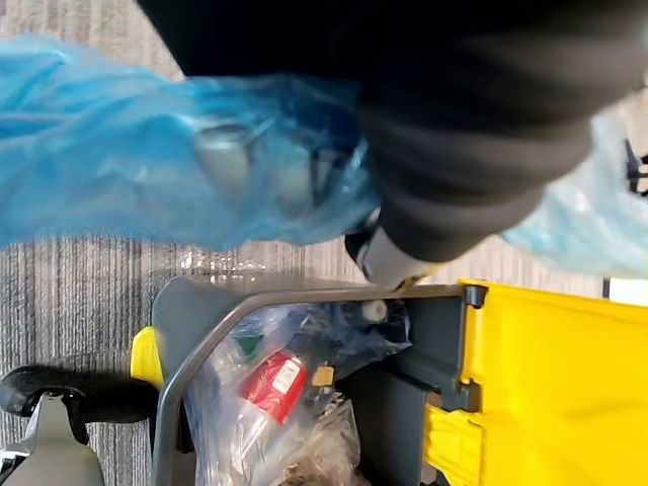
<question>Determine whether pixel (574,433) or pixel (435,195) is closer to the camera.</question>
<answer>pixel (435,195)</answer>
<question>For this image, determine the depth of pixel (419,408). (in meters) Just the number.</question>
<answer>0.341</answer>
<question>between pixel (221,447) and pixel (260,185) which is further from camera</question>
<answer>pixel (221,447)</answer>
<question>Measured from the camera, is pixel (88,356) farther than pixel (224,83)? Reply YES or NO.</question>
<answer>YES.</answer>
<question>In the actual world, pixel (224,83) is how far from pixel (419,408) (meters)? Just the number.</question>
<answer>0.365</answer>
